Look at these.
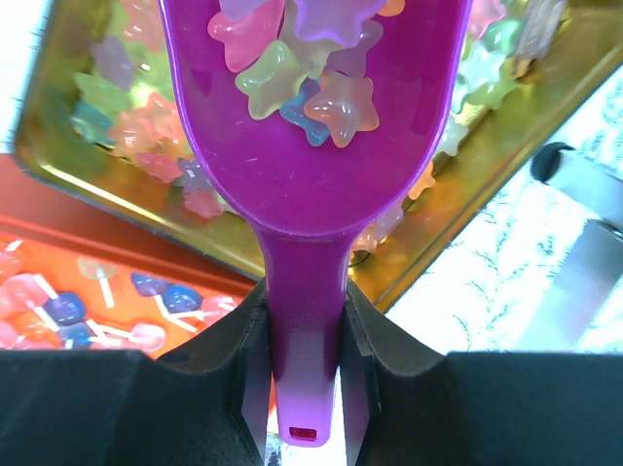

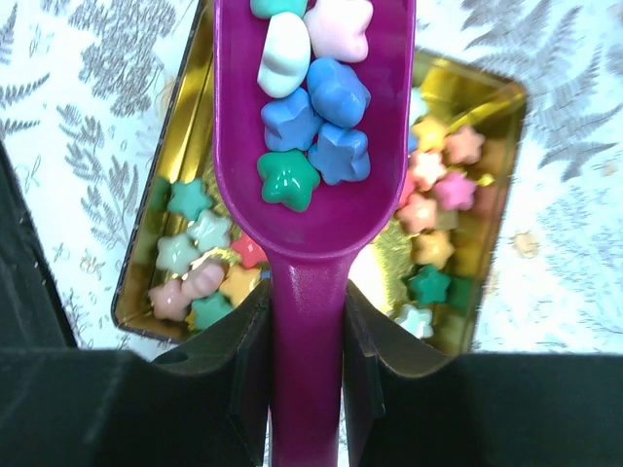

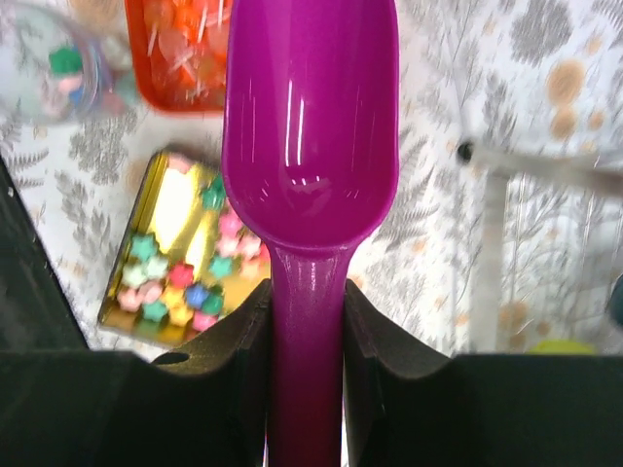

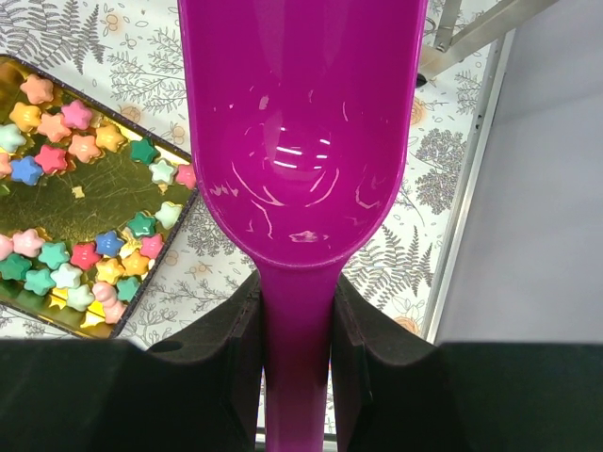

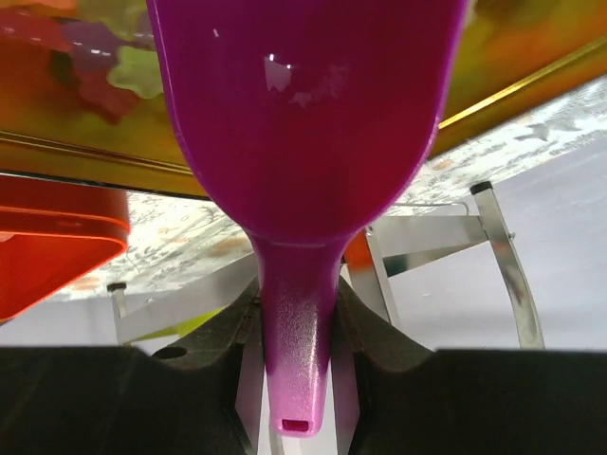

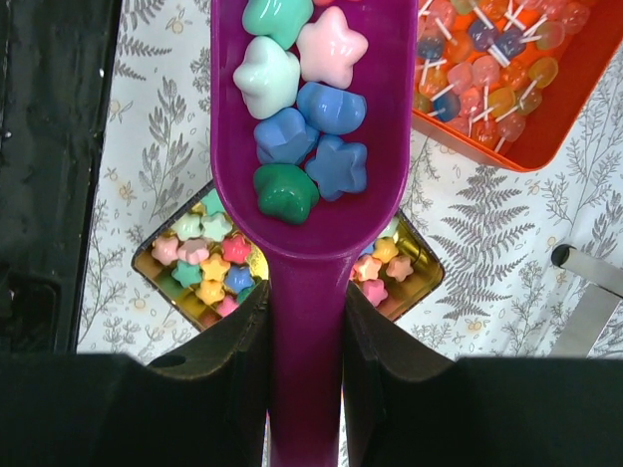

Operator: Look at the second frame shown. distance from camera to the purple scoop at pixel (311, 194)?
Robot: From the lens, the purple scoop at pixel (311, 194) is about 12.7 centimeters away.
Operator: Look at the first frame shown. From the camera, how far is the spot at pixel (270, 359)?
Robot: The z-distance from the camera to the spot at pixel (270, 359) is 10.8 centimeters.
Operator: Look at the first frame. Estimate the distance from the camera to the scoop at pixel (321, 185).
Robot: The scoop at pixel (321, 185) is at a depth of 8.8 centimeters.
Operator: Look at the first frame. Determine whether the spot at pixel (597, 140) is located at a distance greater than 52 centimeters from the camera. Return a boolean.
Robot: false
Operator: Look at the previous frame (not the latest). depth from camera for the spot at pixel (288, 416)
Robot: The distance from the camera to the spot at pixel (288, 416) is 12.9 centimeters.
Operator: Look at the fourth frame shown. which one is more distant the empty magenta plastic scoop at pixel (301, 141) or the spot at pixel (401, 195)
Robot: Of the empty magenta plastic scoop at pixel (301, 141) and the spot at pixel (401, 195), the more distant from the viewpoint is the spot at pixel (401, 195).
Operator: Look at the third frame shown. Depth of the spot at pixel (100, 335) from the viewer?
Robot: The photo places the spot at pixel (100, 335) at a depth of 38.5 centimeters.
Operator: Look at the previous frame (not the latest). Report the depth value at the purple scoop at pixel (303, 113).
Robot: The z-distance from the camera to the purple scoop at pixel (303, 113) is 7.3 centimeters.
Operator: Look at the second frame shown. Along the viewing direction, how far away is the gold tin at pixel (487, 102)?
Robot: Along the camera's viewing axis, the gold tin at pixel (487, 102) is 21.2 centimeters out.
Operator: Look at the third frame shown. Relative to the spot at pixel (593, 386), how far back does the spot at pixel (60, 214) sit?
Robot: Relative to the camera, the spot at pixel (60, 214) is deeper than the spot at pixel (593, 386) by 30.7 centimeters.
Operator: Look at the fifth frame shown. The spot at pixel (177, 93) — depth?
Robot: The spot at pixel (177, 93) is at a depth of 7.3 centimeters.
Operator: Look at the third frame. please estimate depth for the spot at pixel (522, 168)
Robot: The spot at pixel (522, 168) lies at roughly 30.2 centimeters from the camera.
